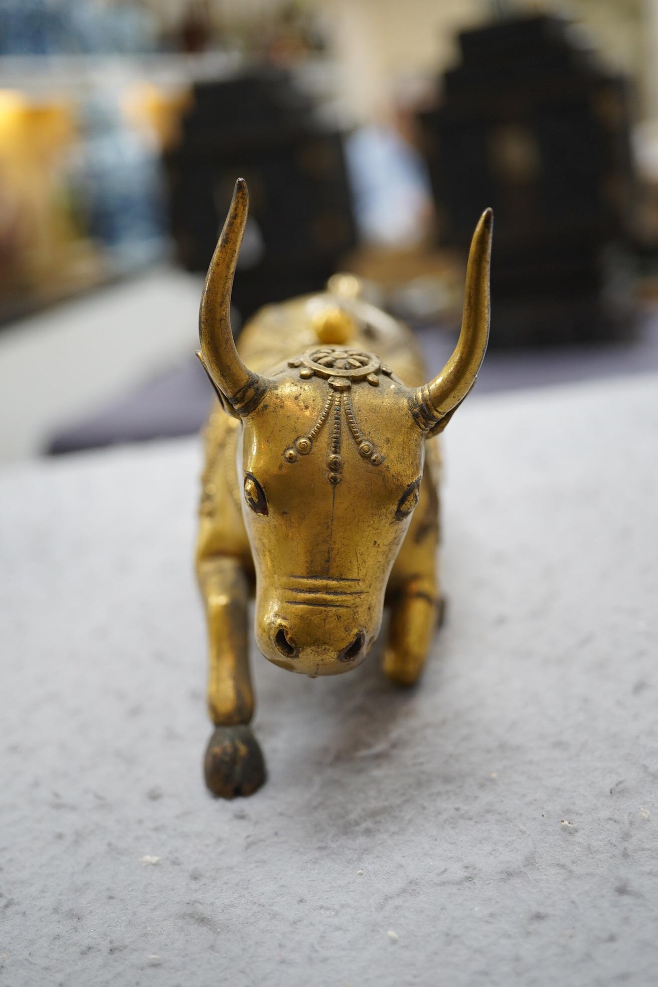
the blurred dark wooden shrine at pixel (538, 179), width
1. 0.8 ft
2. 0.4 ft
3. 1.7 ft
1. 0.8 ft
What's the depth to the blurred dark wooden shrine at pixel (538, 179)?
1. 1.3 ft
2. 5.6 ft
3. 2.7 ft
2. 5.6 ft
